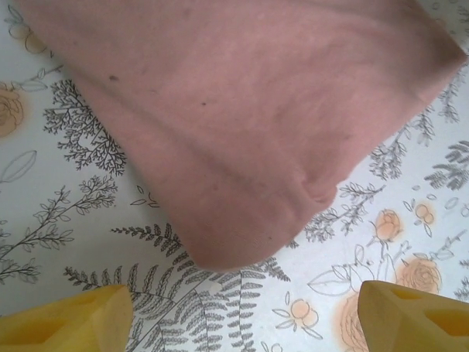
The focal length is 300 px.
The pink cloth @ <244, 106> sits 15 centimeters from the camera.
